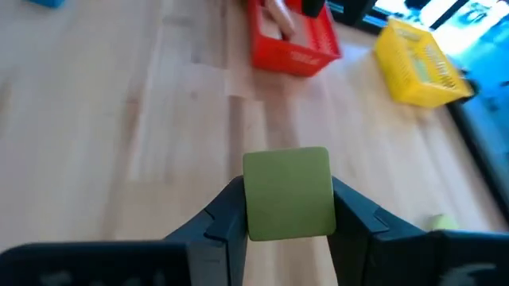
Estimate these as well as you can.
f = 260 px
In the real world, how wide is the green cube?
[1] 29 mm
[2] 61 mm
[1]

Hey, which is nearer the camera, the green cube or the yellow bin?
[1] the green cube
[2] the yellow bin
[1]

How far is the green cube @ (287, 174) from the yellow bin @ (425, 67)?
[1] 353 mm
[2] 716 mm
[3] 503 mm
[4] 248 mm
[3]

